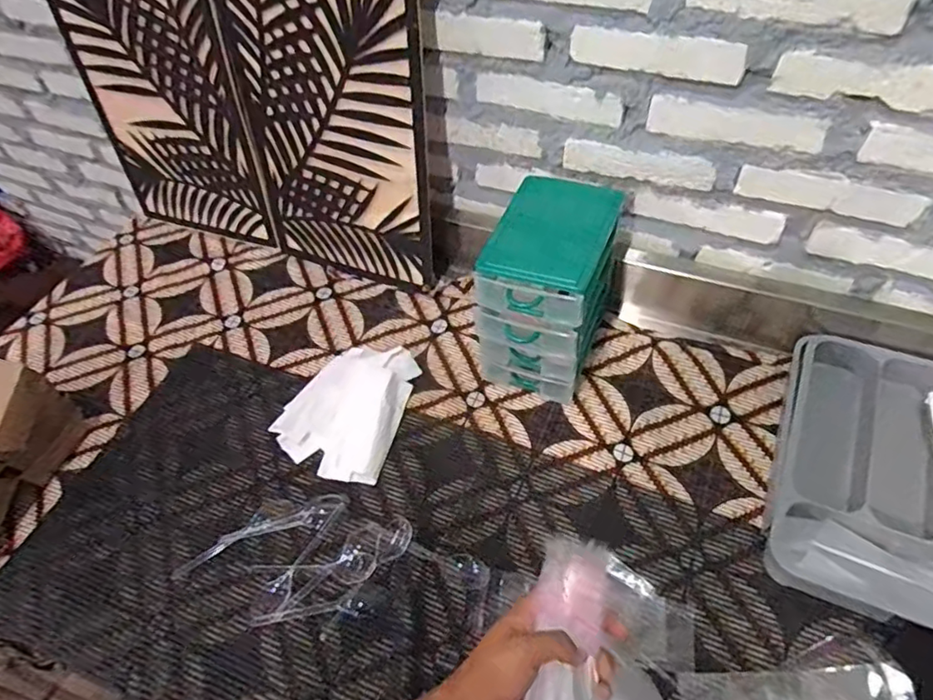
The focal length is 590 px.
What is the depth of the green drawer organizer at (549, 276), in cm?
77.8
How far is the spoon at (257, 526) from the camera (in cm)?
70.3
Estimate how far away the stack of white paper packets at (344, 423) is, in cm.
79.9
